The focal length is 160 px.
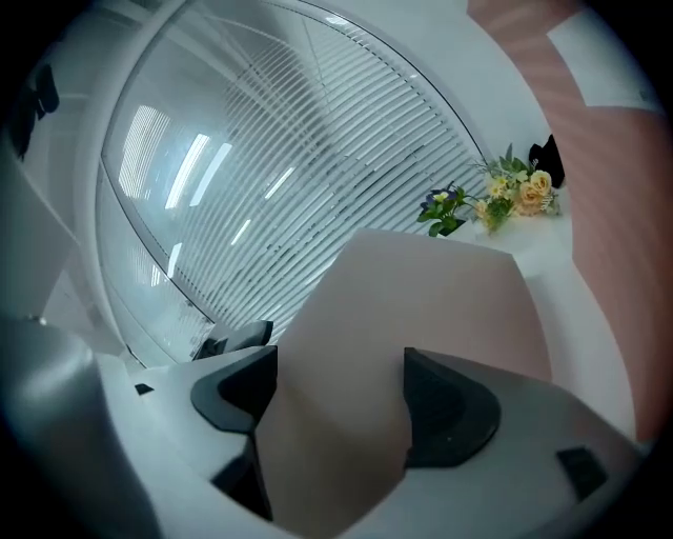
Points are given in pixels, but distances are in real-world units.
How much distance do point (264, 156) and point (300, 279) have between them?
361 mm

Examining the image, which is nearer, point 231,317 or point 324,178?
point 324,178

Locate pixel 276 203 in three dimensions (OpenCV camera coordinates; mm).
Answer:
(-166, -178, 393)

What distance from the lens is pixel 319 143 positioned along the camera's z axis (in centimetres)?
32.8

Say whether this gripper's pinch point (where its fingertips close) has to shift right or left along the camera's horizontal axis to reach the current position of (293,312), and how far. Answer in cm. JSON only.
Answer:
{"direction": "left", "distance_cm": 14.8}

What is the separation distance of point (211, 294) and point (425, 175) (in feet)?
2.722

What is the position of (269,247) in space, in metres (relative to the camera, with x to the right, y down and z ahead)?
(-0.202, -0.065, 0.446)

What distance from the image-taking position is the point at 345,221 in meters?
0.403

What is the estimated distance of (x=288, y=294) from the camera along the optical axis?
50.9 cm

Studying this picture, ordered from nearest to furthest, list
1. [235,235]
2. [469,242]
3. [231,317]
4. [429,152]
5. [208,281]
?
[469,242] < [429,152] < [235,235] < [208,281] < [231,317]

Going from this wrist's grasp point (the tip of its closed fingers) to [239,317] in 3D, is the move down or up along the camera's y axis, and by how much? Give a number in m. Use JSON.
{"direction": "down", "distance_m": 0.141}

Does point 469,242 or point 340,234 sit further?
point 340,234

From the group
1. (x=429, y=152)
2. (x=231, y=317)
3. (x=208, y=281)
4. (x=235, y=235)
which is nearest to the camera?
(x=429, y=152)

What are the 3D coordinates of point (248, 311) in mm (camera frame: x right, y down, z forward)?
(-345, 158, 558)

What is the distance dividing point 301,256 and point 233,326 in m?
0.483

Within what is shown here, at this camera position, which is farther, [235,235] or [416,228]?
[235,235]

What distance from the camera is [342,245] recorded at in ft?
1.409

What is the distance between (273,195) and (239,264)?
0.257 metres

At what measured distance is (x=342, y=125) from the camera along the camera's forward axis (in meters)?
0.307

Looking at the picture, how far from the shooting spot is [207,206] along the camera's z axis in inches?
15.72

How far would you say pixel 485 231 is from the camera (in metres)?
0.278

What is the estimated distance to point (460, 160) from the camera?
30.7cm

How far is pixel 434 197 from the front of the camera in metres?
0.261

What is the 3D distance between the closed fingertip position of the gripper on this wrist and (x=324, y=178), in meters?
0.380

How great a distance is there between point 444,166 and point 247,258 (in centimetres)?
62.1

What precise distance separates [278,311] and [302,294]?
5.03 inches

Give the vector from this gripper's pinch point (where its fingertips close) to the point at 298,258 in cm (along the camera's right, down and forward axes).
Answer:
(-10.9, -8.7, 34.7)
